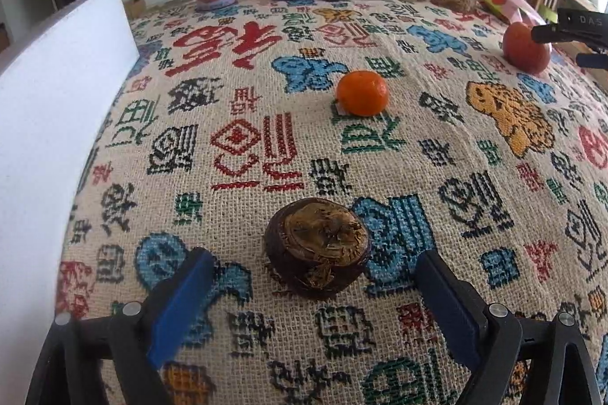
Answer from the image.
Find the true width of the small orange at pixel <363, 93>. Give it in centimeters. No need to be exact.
About 3 cm
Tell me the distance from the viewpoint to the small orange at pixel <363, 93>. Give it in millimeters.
About 160 mm
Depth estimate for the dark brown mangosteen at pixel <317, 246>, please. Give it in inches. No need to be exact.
About 4 in
